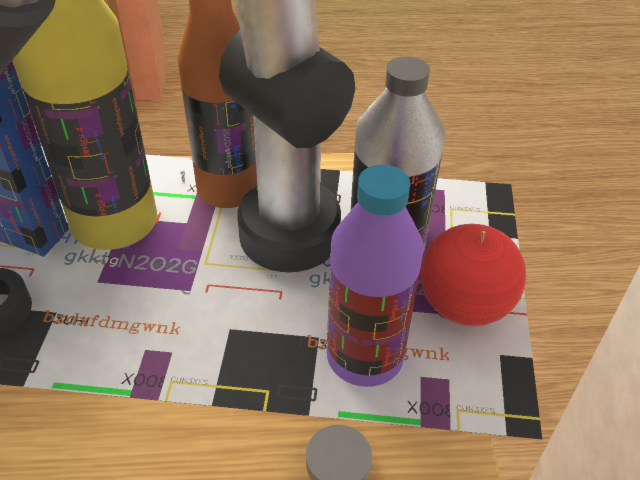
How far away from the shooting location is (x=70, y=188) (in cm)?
55.9

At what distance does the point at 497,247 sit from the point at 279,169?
17.0 centimetres

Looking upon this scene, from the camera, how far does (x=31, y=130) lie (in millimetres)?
539

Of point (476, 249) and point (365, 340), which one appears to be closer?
point (365, 340)

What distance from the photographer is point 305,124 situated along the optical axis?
488 millimetres

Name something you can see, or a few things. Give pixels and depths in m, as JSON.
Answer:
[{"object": "bottle", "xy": [373, 280], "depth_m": 0.433}]

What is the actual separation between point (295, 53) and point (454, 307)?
0.213 meters

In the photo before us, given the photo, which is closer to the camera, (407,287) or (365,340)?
(407,287)

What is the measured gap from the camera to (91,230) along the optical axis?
1.938 feet

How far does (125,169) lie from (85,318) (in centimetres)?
12.0

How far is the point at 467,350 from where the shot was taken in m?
0.542

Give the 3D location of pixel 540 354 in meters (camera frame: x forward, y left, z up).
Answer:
(1.569, -0.485, -0.252)

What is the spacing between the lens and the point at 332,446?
1.554 feet

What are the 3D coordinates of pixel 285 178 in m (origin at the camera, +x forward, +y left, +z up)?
(0.538, 0.026, 0.046)

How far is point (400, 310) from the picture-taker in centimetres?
46.2

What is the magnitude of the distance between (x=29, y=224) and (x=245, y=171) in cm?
18.2

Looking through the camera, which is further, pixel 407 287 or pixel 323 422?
pixel 323 422

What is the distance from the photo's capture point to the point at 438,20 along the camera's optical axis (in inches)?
100.53
